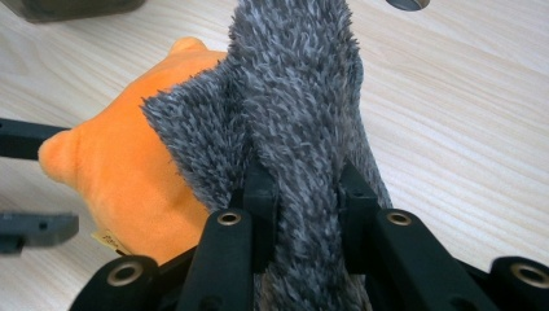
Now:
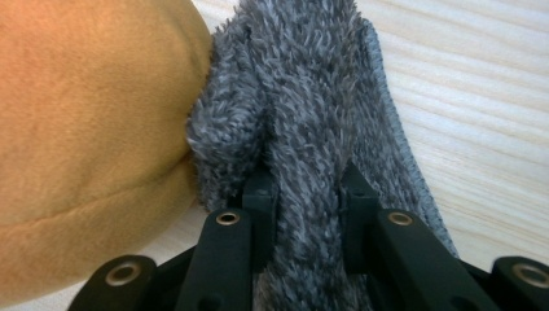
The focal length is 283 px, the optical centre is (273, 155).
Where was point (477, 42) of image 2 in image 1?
[483, 174]
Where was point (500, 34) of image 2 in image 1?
[497, 172]
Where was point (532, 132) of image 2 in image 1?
[517, 241]
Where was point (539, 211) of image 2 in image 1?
hidden
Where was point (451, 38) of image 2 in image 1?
[466, 169]
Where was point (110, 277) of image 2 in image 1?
on the gripper
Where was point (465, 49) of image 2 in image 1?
[475, 178]
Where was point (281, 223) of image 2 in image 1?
moved
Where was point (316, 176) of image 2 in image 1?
moved
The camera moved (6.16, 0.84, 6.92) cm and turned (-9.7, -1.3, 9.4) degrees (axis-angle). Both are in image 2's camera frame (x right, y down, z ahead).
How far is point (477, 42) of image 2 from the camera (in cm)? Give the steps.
Match in image 1: (483, 174)
Lens distortion: small
Without the rotation = (483, 174) rotated by (9.7, 1.3, -9.4) degrees = (492, 90)
Parallax in y = 90 − 42 = 48 px
Pixels from centre = 90 − 155 = -65 px
Depth = (focal length × move down − pixels from centre × move ahead) ÷ parallax = (283 × 0.84 − (-65) × 6.92) ÷ 48 = (237.72 − (-449.8)) ÷ 48 = 687.52 ÷ 48 = 14.3 cm
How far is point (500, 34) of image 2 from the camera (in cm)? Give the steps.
Match in image 1: (497, 172)
Lens distortion: small
Without the rotation = (497, 172) rotated by (9.7, 1.3, -9.4) degrees = (507, 85)
Parallax in y = 85 − 34 = 51 px
Pixels from centre = 85 − 155 = -70 px
Depth = (focal length × move down − pixels from centre × move ahead) ÷ parallax = (283 × 0.84 − (-70) × 6.92) ÷ 51 = (237.72 − (-484.4)) ÷ 51 = 722.12 ÷ 51 = 14.2 cm
